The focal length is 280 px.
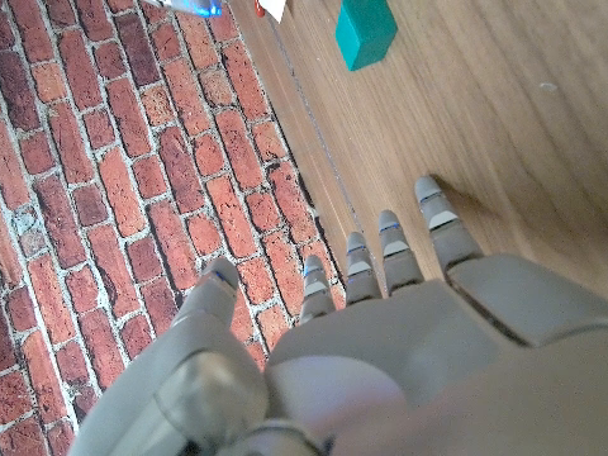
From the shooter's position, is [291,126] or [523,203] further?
[291,126]

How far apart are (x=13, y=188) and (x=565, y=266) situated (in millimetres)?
920

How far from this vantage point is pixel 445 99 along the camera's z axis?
0.489ft

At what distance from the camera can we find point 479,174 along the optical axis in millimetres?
144

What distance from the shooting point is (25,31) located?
69.0 cm

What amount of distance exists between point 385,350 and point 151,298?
2.210ft

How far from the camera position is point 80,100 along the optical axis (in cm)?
67.4

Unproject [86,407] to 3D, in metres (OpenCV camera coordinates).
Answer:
(-0.450, 0.344, 0.604)

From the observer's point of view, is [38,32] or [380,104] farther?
[38,32]

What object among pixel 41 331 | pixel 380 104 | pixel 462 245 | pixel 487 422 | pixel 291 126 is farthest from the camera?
pixel 41 331

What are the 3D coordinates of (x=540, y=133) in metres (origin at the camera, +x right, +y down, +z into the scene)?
(0.094, -0.034, 0.107)

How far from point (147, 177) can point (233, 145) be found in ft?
0.663

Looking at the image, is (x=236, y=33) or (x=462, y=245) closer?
(x=462, y=245)

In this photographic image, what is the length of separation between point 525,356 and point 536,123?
0.098 m

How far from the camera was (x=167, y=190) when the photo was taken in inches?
25.78

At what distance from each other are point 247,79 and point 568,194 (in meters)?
0.708

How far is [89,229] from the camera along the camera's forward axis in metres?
0.642

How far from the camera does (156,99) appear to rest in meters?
0.679

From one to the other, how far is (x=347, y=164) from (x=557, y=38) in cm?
24.6

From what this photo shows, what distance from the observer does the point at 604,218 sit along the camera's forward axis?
96mm

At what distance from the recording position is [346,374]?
0.060 metres

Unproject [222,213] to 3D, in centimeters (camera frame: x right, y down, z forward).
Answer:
(-18.4, -2.9, 65.2)

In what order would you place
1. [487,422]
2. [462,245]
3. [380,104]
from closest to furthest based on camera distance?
1. [487,422]
2. [462,245]
3. [380,104]
